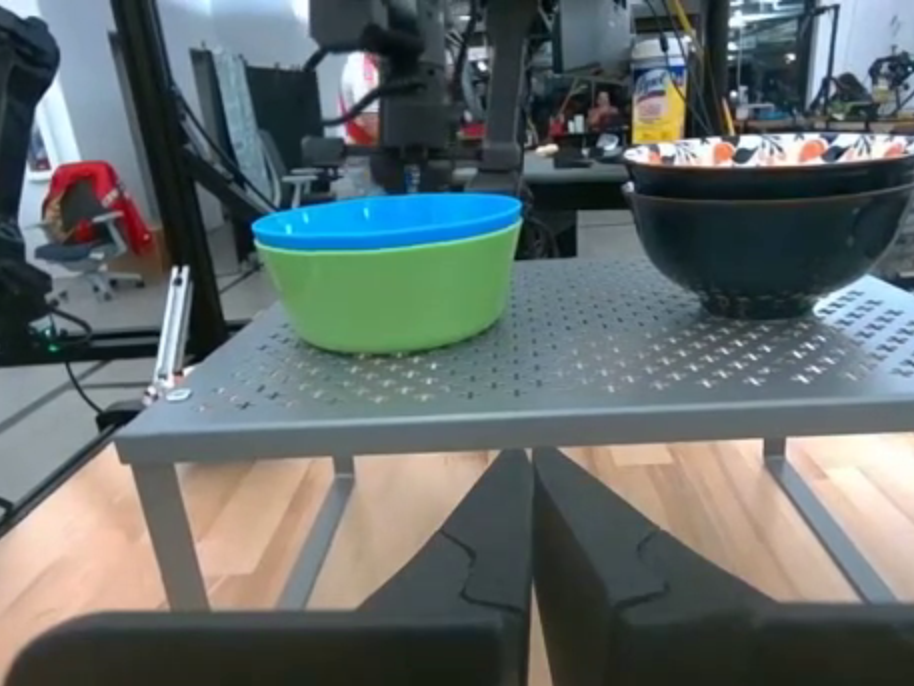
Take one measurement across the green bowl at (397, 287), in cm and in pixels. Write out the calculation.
Physical size ~ 9.5 cm
Edges: (283, 302), (508, 283)
Apparent size = sqrt((508 - 283)**2 + (302 - 283)**2) = 226 px
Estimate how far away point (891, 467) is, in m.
0.439
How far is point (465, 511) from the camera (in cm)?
7.9
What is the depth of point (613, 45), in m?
1.168
